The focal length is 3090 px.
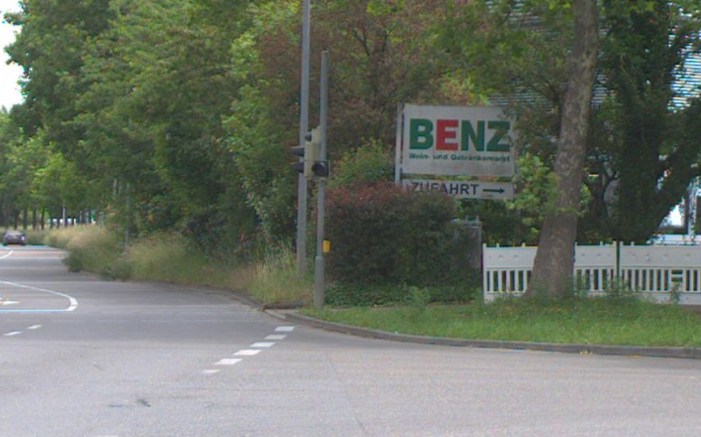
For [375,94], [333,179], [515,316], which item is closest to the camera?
[515,316]

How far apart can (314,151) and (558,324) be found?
16.6 metres

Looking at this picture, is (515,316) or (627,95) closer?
(515,316)

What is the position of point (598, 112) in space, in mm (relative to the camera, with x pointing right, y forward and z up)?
(3743, 46745, 1600)

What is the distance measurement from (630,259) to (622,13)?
175 inches

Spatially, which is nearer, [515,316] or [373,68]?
[515,316]

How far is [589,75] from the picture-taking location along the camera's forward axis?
2080 inches

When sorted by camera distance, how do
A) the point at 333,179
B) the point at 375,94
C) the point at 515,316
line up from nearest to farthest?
the point at 515,316
the point at 333,179
the point at 375,94

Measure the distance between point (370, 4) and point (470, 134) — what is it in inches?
203

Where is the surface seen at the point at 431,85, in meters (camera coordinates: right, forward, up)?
(1.56, 59.34, 2.55)

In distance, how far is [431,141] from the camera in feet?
182

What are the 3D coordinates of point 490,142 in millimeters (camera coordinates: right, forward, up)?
(2495, 55376, 1350)

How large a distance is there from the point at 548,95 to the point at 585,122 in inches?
87.6

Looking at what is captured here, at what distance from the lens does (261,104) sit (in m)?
60.8

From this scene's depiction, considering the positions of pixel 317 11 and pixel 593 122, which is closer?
pixel 593 122

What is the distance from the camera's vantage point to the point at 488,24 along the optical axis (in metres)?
49.5

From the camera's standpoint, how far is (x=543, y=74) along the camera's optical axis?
52742mm

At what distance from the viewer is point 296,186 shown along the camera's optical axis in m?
62.8

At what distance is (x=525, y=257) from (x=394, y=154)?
682 cm

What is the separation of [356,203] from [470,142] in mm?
2649

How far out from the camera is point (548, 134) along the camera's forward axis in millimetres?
55396

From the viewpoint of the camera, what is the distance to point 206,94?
69880 millimetres

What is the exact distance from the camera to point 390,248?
2108 inches
